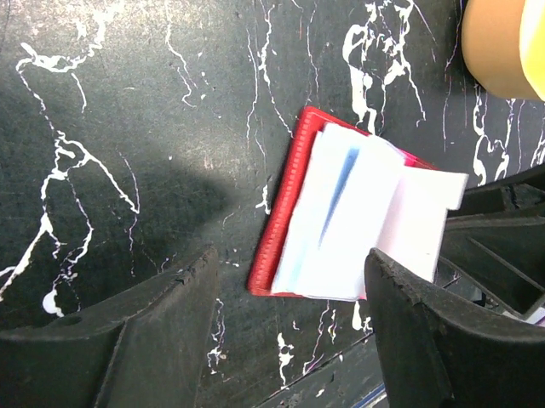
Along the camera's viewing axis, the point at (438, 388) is 7.0 cm out.
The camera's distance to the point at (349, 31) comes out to 19.2 cm.
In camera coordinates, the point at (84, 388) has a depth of 5.9 cm.
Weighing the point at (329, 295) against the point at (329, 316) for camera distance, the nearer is the point at (329, 295).
